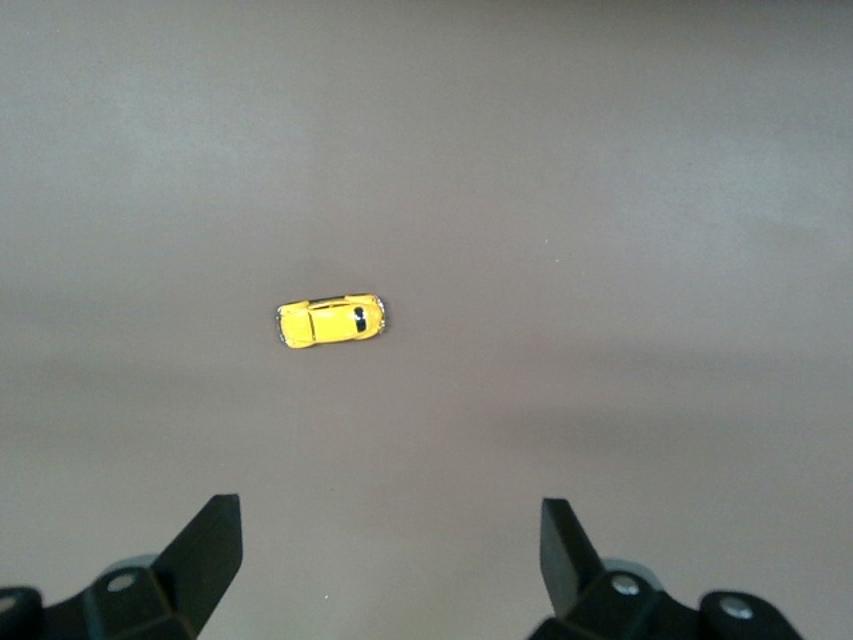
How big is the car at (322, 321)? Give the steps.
True size: about 10.9 cm
Endpoints: (279, 327), (383, 313)
Size in the image = sqrt((383 - 279)^2 + (327 - 313)^2) = 105 px
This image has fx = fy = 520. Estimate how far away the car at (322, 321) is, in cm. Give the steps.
Depth = focal length * true size / size in the image = 520 * 10.9 / 105 = 54.0 cm
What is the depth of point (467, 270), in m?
0.545
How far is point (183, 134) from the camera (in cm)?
51.9
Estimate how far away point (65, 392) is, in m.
0.568
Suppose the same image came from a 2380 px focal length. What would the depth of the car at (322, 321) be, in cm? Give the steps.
Depth = focal length * true size / size in the image = 2380 * 10.9 / 105 = 247.1 cm
